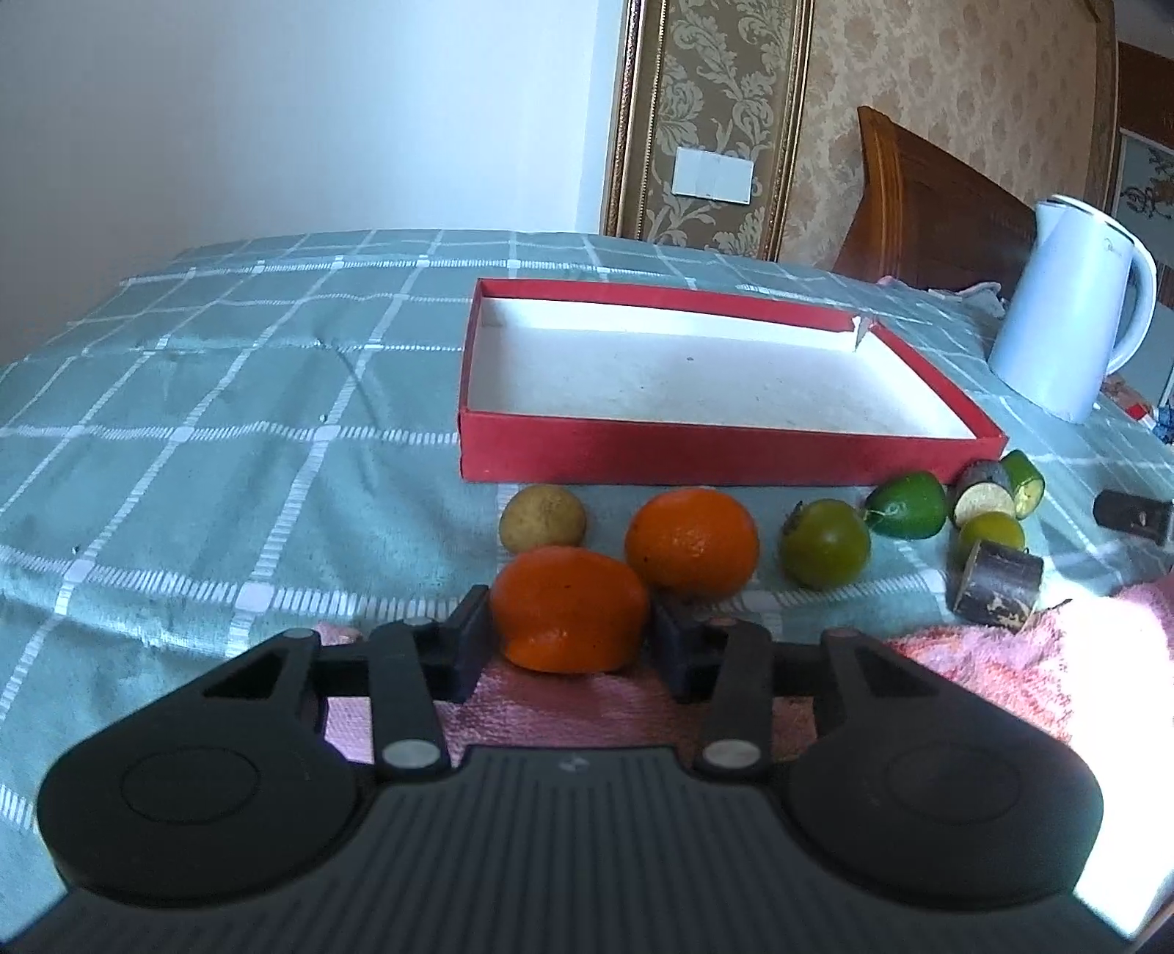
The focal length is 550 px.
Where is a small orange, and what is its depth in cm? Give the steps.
Position in the image: (569, 607)
Edge pixels: (491, 609), (649, 609)
Apparent size = 649 - 491 = 158 px
True size: about 3.9 cm
Distance from the camera = focal length * true size / apparent size = 550 * 3.9 / 158 = 13.6 cm
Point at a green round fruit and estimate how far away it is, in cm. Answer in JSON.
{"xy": [907, 508], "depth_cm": 21.0}
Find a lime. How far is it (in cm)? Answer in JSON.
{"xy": [825, 544], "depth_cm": 18.0}
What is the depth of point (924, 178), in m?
0.998
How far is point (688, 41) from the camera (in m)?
0.703
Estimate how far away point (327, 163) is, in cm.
71.8
